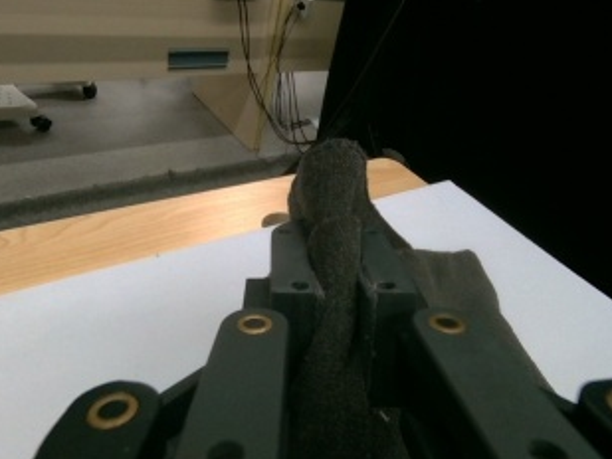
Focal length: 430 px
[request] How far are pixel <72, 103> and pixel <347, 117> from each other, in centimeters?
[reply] approx 115.0 centimeters
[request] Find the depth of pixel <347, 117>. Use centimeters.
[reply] 145.2 centimeters, roughly.
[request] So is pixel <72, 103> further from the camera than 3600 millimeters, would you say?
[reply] No.
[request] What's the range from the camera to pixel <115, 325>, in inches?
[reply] It's roughly 11.7 inches from the lens.
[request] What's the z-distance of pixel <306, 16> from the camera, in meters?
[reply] It's roughly 1.486 meters from the lens.
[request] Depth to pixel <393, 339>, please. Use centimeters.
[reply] About 8.1 centimeters.
